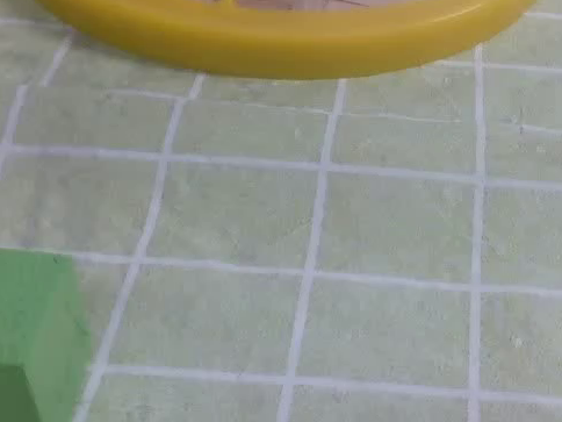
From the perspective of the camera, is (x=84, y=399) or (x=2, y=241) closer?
(x=84, y=399)

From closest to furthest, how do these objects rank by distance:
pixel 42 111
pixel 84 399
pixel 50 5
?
pixel 84 399 < pixel 42 111 < pixel 50 5

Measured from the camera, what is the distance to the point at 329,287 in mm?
301

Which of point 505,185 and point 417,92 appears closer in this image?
point 505,185

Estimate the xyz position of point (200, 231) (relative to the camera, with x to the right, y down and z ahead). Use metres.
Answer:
(-0.023, 0.006, 0.319)

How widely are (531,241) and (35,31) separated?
200 millimetres

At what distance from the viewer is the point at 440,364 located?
27.9 cm

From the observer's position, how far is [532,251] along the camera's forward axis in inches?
12.18

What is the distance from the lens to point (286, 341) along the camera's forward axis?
0.286 metres

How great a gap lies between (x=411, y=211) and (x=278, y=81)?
0.084 m

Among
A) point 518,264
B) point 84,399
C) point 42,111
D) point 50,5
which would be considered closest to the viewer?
point 84,399

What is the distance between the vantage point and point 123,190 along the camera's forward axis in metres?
0.333

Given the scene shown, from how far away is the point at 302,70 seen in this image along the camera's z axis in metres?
0.379

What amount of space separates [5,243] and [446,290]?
127 mm

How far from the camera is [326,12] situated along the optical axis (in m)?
0.383

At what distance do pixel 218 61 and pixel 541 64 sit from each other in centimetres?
11.8

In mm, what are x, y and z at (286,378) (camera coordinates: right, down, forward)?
(1, 44, 277)

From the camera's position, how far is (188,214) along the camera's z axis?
32.5cm

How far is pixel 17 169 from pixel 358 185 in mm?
104

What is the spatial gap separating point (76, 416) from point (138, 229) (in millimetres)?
69

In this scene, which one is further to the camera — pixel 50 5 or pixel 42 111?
pixel 50 5

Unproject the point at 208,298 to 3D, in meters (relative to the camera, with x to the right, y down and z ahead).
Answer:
(-0.020, 0.024, 0.299)

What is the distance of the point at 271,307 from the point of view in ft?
0.972
